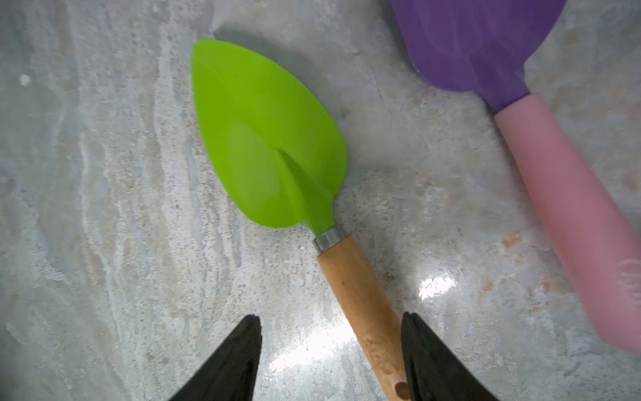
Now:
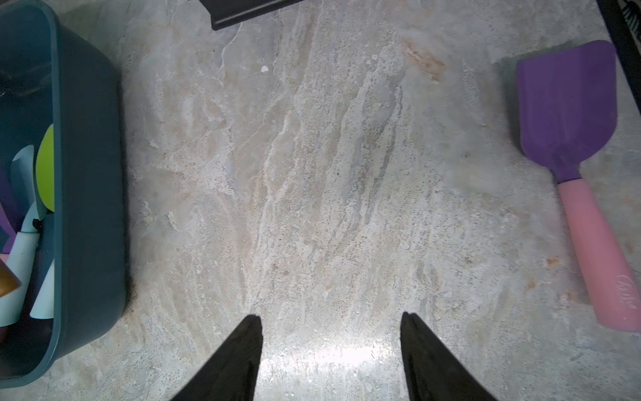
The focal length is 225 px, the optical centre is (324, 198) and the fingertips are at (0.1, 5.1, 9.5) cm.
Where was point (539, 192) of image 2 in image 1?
[469, 138]
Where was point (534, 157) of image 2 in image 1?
[445, 80]
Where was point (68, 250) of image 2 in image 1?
out of view
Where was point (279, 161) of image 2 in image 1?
[98, 213]
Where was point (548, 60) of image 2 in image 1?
out of view
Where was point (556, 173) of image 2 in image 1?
[487, 98]
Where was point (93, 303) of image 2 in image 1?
out of view
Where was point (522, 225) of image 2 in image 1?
[454, 200]
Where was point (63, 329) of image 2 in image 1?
out of view
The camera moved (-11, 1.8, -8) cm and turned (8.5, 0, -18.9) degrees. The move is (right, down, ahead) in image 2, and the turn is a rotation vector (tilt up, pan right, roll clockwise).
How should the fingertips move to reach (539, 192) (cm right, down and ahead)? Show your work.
Match in image 1: (469, 138)
Lens distortion: small
Corrected for the turn = (469, 138) rotated by (-8.5, 0, 18.9) degrees = (473, 221)
Disparity in x = 473 - 539 = -66 px
Pixels from centre = 473 - 324 = 149 px
Depth = (focal length * move right - pixels from centre * move ahead) / disparity = (225 * (-11) - 149 * (-8)) / (-66) = (-2475 - (-1192)) / (-66) = -1283 / (-66) = 19.4 cm
Right of the camera = (x - centre x) * depth / focal length = (539 - 324) * 19.4 / 225 = 18.5 cm
Down from the camera = (y - centre y) * depth / focal length = (192 - 198) * 19.4 / 225 = -0.5 cm
From the fingertips = (right, down, depth) - fingertips = (18.5, -0.5, 19.4) - (0.1, 5.1, 9.5) = (18.4, -5.6, 9.9) cm
Between the fingers? no
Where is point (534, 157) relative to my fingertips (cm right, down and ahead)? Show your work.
Match in image 1: (445, 80)
Lens distortion: small
Corrected for the turn = (445, 80) rotated by (-8.5, 0, 18.9) degrees = (464, 161)
Disparity in x = 464 - 534 = -70 px
Pixels from centre = 464 - 324 = 140 px
Depth = (focal length * move right - pixels from centre * move ahead) / disparity = (225 * (-11) - 140 * (-8)) / (-70) = (-2475 - (-1120)) / (-70) = -1355 / (-70) = 19.4 cm
Right of the camera ≈ 18.1 cm
Down from the camera ≈ -3.3 cm
From the fingertips = (right, down, depth) - fingertips = (18.1, -3.3, 19.4) - (0.1, 5.1, 9.5) = (18.0, -8.4, 9.9) cm
Between the fingers? no
